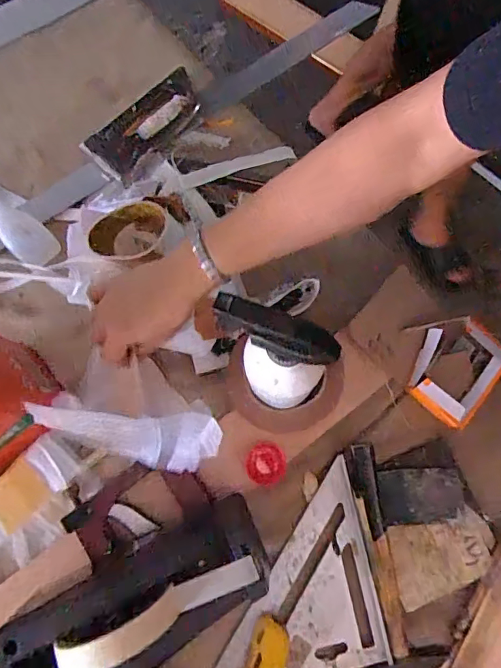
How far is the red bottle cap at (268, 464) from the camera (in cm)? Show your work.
Endpoints: (265, 442), (265, 487)
Actual span ~ 4.6 cm
Span in pixels = 487 - 442 = 45 px
Focal length ~ 470 px
Distance from the camera = focal length * actual span / span in pixels = 470 * 4.6 / 45 = 48.0 cm
